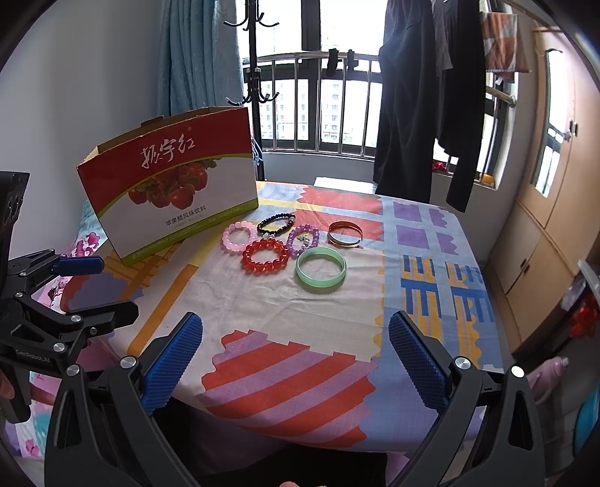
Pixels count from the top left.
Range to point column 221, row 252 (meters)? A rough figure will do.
0.38 meters.
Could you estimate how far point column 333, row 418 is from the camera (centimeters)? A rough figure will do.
19 centimeters.
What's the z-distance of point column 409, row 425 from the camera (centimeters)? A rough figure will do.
17 centimeters.
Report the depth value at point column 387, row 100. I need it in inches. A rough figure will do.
29 inches.
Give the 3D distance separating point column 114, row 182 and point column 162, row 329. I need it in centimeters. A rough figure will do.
24 centimeters.
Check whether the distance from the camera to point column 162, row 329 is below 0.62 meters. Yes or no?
Yes.
